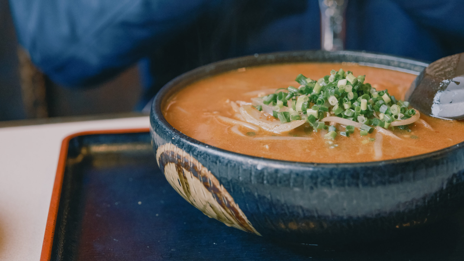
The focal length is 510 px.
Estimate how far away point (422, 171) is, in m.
0.234
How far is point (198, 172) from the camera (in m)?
0.255
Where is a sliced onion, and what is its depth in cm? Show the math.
Pixel: (266, 122)
Edges: (240, 112), (302, 124)
Apparent size = sqrt((302 - 240)^2 + (124 - 112)^2) = 63 px
True size: about 3.8 cm
Distance = focal length * true size / apparent size = 510 * 3.8 / 63 = 30.8 cm
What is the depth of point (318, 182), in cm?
23.2
